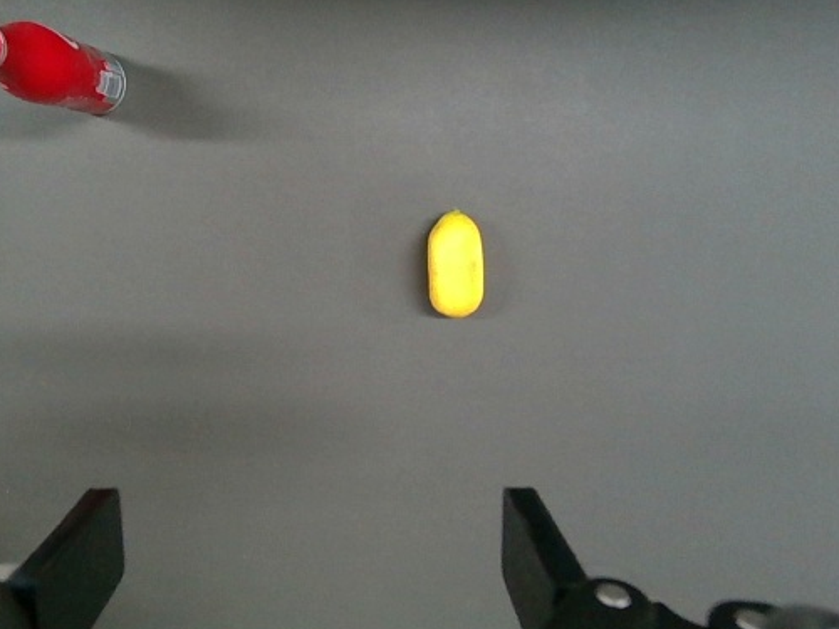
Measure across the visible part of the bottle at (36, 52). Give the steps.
Actual size ≈ 5.1 cm
Edge pixels: (17, 96), (48, 27)
Size in pixels = √((48 − 17)² + (96 − 27)²) = 76 px
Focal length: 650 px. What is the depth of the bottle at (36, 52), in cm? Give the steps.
Distance = focal length × actual size ÷ size in pixels = 650 × 5.1 ÷ 76 = 43.6 cm
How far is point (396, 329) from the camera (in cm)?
57.1
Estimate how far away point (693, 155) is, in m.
0.55
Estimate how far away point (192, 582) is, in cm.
60.9
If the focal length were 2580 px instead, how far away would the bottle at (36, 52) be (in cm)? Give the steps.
Distance = focal length × actual size ÷ size in pixels = 2580 × 5.1 ÷ 76 = 173.1 cm
